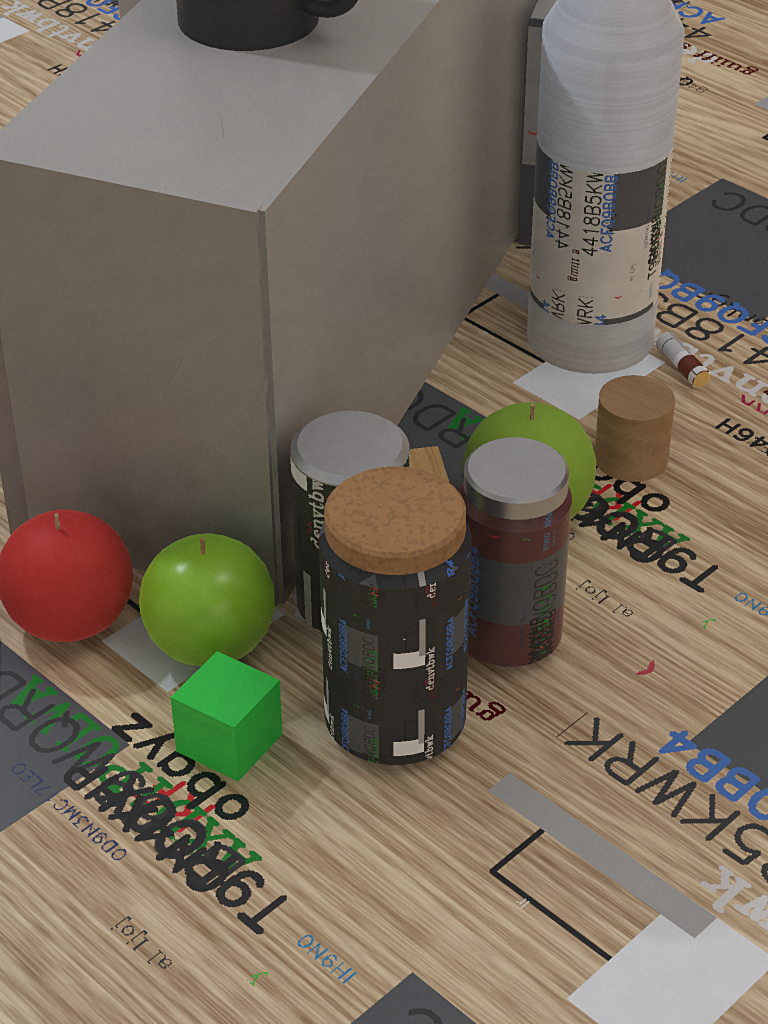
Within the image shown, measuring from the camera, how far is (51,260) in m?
1.074

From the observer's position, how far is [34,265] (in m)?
1.081

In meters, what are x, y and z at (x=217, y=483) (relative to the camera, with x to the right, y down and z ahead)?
(-0.095, -0.016, 1.131)

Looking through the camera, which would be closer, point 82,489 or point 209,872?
point 209,872

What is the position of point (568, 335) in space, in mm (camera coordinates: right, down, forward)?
(124, -119, 1338)

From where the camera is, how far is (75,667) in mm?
1137

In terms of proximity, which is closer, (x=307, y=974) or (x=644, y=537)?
(x=307, y=974)

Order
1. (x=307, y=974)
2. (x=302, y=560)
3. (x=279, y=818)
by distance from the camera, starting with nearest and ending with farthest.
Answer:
(x=307, y=974) < (x=279, y=818) < (x=302, y=560)

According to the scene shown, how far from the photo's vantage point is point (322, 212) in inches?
42.65

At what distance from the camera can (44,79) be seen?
1.679 metres

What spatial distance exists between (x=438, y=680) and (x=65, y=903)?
22.1 cm

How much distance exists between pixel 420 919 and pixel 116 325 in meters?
0.358

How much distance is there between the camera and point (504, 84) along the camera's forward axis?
1.361 metres

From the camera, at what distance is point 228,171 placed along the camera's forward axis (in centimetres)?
103.5

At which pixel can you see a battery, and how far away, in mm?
[683, 360], 1343 mm

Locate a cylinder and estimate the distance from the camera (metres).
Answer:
(634,428), 1.237 metres

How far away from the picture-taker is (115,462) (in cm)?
115.2

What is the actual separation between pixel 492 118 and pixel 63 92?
1.170 ft

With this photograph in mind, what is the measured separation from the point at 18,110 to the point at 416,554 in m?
0.810
